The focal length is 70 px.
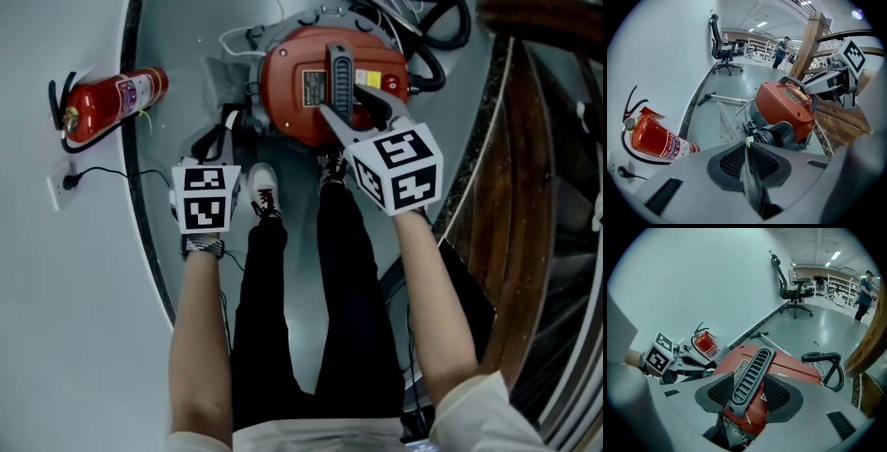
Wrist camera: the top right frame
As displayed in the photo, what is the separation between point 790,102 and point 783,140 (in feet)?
0.278

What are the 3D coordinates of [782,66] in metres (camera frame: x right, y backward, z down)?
(1.906, -2.854, -2.372)

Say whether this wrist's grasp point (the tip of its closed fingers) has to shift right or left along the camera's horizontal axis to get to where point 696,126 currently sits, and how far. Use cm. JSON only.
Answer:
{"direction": "left", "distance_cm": 44.1}

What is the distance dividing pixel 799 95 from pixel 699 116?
2.349 feet

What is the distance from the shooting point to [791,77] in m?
0.169

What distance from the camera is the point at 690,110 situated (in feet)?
1.619

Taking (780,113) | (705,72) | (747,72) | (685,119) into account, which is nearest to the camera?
(780,113)

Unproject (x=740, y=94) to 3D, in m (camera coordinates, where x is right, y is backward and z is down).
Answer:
(-0.079, -0.832, -0.208)

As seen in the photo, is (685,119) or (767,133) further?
(685,119)

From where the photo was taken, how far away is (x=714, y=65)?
1.374m

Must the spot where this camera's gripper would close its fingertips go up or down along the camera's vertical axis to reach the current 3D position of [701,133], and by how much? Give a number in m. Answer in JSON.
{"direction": "down", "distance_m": 0.130}

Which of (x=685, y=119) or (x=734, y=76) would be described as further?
(x=734, y=76)

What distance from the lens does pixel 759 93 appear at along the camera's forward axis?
0.183 m

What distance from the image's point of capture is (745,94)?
84.6cm

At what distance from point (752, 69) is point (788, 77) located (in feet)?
6.020

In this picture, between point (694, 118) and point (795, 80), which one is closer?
point (795, 80)

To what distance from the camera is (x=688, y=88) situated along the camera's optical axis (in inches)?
18.82

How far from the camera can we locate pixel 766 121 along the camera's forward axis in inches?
6.37

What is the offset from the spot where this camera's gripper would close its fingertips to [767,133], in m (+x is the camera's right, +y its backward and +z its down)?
(0.031, -0.014, -0.007)

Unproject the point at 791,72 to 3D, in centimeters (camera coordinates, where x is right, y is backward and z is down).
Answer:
(59.4, -71.6, -51.2)

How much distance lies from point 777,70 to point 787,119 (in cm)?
287.9

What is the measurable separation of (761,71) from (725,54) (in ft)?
3.626

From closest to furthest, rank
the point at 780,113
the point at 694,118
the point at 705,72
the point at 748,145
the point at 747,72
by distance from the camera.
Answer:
1. the point at 748,145
2. the point at 780,113
3. the point at 694,118
4. the point at 705,72
5. the point at 747,72

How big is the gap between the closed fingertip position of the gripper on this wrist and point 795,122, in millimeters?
92

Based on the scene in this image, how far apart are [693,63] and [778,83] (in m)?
0.839

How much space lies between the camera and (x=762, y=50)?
3864 millimetres

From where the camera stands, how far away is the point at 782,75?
1.876 metres
